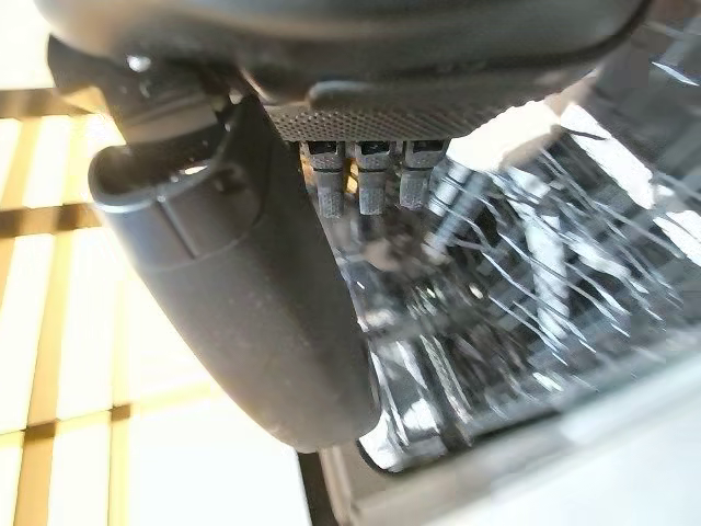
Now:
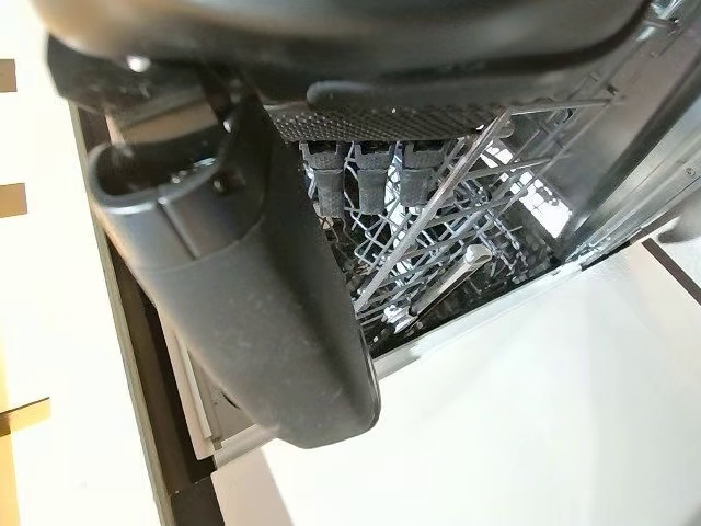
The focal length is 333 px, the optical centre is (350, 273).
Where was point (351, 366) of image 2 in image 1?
on the gripper
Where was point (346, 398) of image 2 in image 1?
on the gripper
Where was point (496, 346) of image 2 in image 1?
[681, 431]
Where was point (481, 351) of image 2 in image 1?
[662, 436]
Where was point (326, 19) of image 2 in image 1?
on the gripper
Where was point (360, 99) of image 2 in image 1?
on the gripper
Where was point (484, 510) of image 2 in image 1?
out of view
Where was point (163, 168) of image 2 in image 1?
on the gripper
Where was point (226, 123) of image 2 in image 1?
on the gripper
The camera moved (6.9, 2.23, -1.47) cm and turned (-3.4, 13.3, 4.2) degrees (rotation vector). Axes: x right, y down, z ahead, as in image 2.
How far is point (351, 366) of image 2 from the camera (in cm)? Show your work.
In image 1: it moves with the camera, so can't triangulate
Estimated depth ≈ 9.3 cm
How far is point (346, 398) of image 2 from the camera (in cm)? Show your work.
In image 1: it moves with the camera, so can't triangulate
Estimated depth ≈ 9.8 cm
